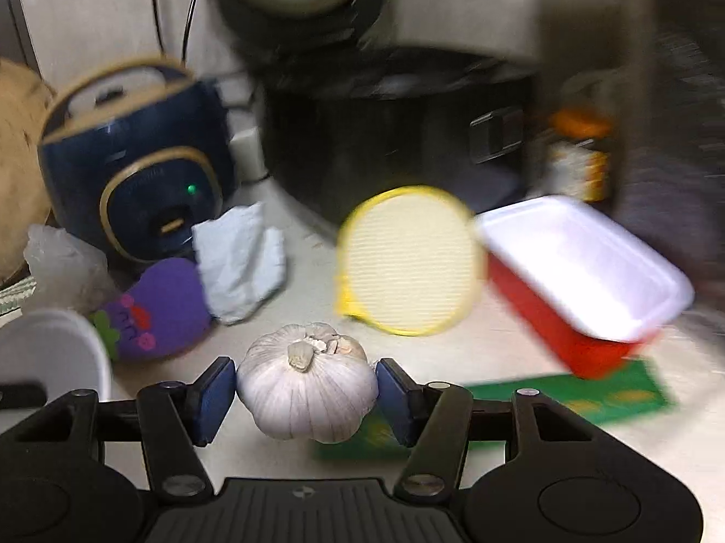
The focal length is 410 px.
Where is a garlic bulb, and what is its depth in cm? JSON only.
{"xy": [305, 379], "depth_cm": 11.7}
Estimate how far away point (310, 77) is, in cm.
34.9
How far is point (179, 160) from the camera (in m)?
0.336
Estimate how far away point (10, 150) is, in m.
0.391
